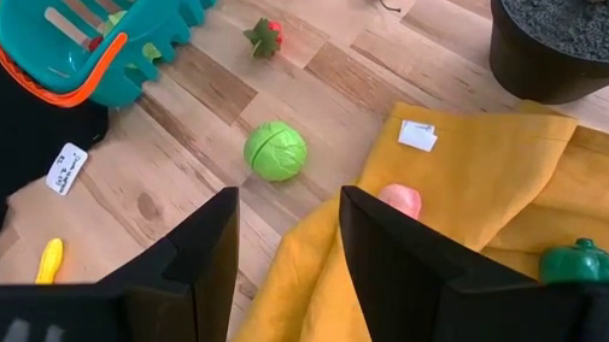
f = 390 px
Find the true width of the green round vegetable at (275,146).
Just about 5.0 cm.
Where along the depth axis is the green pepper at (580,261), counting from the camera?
It's roughly 23.9 cm from the lens.
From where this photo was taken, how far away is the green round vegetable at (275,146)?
The green round vegetable at (275,146) sits about 31.8 cm away.
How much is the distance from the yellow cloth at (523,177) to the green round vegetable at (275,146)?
Straight line: 17.7 cm.
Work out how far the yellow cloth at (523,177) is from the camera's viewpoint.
I'd estimate 26.7 cm.
